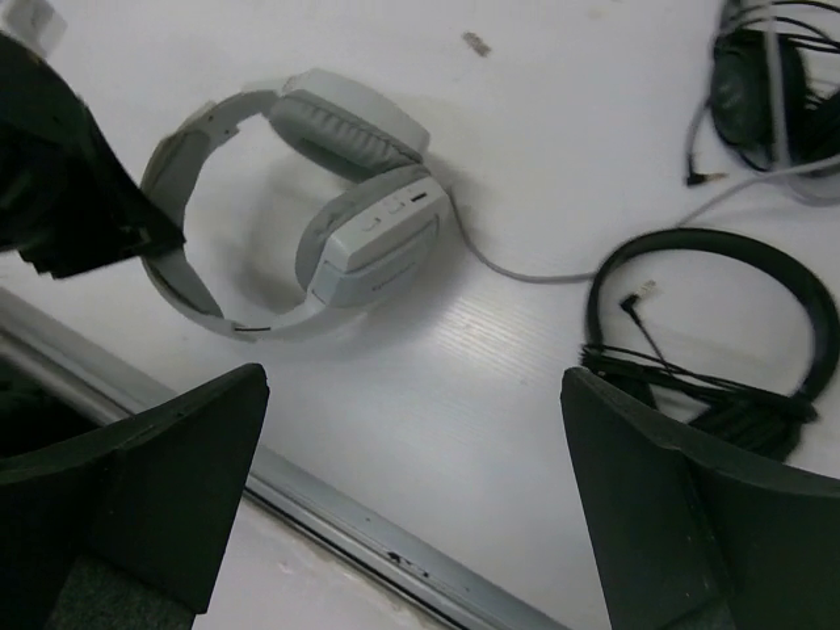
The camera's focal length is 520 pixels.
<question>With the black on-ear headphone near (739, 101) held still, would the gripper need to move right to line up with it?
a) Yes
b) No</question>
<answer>a)</answer>
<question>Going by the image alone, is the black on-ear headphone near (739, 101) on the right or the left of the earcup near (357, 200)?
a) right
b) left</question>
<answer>a)</answer>
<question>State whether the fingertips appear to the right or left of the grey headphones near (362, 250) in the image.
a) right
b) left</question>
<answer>a)</answer>
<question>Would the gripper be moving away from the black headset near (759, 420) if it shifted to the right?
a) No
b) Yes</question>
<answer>a)</answer>
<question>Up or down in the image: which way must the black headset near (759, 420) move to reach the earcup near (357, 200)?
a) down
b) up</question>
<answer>b)</answer>
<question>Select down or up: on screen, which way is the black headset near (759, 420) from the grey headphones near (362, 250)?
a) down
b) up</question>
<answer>a)</answer>
